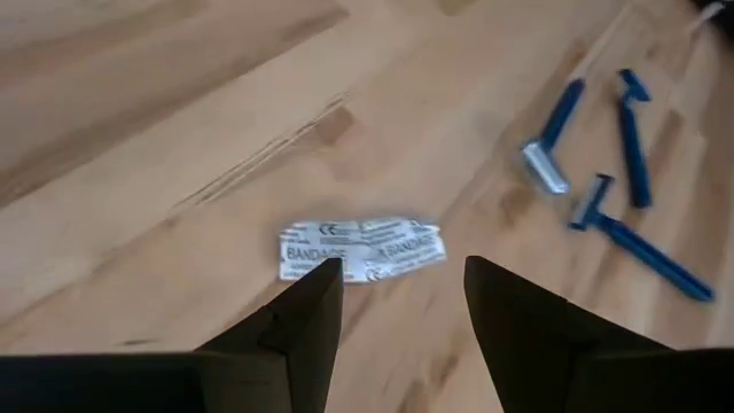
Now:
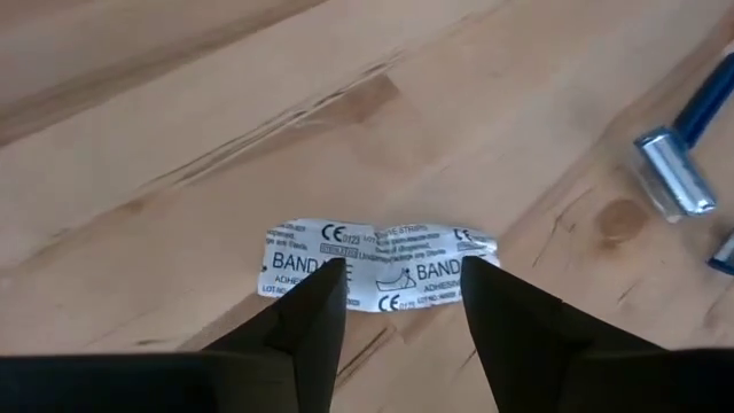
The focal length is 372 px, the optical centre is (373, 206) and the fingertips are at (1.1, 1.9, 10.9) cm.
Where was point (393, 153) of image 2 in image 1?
[358, 167]
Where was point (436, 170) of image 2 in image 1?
[388, 177]
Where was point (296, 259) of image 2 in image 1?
[303, 251]
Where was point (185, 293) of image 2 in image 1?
[223, 285]
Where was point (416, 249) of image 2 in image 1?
[386, 235]
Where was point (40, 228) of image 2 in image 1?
[92, 249]
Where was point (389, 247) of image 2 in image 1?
[369, 235]
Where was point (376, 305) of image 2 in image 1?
[364, 276]
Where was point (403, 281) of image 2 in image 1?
[380, 258]
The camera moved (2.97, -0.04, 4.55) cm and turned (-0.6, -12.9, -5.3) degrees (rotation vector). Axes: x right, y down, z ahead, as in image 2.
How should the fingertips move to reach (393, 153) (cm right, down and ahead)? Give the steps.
Same point in image 1: (358, 167)
Lens distortion: small
With the camera's turn undone = (358, 167) rotated by (0.6, 12.9, 5.3) degrees = (446, 165)
Disparity in x = 446 - 393 = 53 px
Pixels from centre = 446 - 373 = 73 px
Depth = (focal length · move right - pixels from centre · move ahead) / disparity = (372 · 2.97 - 73 · 4.55) / 53 = (1104.84 - 332.15) / 53 = 772.69 / 53 = 14.6 cm
Right of the camera = (x - centre x) · depth / focal length = (393 - 373) · 14.6 / 372 = 0.8 cm
Down from the camera = (y - centre y) · depth / focal length = (153 - 206) · 14.6 / 372 = -2.1 cm
From the fingertips = (right, down, depth) - fingertips = (0.8, -2.1, 14.6) - (1.1, 1.9, 10.9) = (-0.3, -4.0, 3.7) cm
Would the fingertips close on that exact spot? no
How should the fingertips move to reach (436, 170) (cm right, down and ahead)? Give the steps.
Same point in image 1: (388, 177)
Lens distortion: small
With the camera's turn undone = (388, 177) rotated by (0.6, 12.9, 5.3) degrees = (477, 177)
Disparity in x = 477 - 436 = 41 px
Pixels from centre = 477 - 373 = 104 px
Depth = (focal length · move right - pixels from centre · move ahead) / disparity = (372 · 2.97 - 104 · 4.55) / 41 = (1104.84 - 473.2) / 41 = 631.64 / 41 = 15.4 cm
Right of the camera = (x - centre x) · depth / focal length = (436 - 373) · 15.4 / 372 = 2.6 cm
Down from the camera = (y - centre y) · depth / focal length = (170 - 206) · 15.4 / 372 = -1.5 cm
From the fingertips = (right, down, depth) - fingertips = (2.6, -1.5, 15.4) - (1.1, 1.9, 10.9) = (1.5, -3.4, 4.5) cm
Would the fingertips close on that exact spot? no
